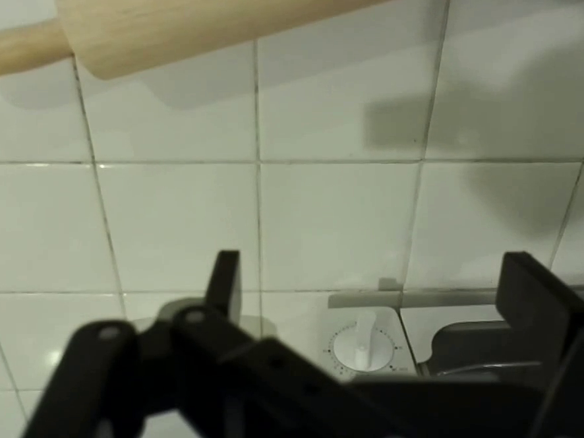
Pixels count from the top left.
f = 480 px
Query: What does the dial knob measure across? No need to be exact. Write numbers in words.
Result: thirty-eight millimetres
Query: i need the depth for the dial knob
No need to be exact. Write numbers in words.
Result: three hundred nine millimetres
